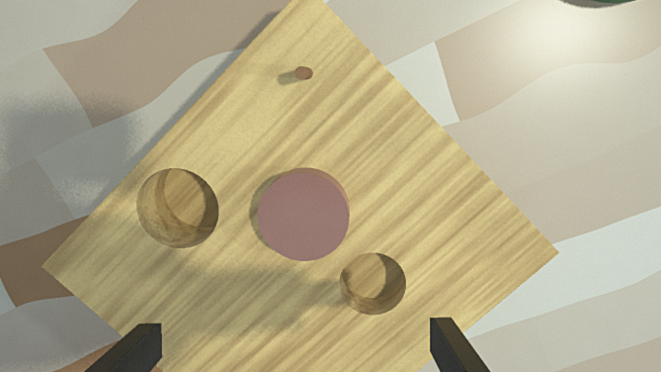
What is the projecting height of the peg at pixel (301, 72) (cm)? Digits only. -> 1.5
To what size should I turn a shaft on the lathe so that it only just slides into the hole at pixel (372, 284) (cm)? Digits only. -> 2.5
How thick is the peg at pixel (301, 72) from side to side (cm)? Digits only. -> 0.4
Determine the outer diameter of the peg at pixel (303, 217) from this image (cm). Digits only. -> 3.1
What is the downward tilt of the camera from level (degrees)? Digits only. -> 76
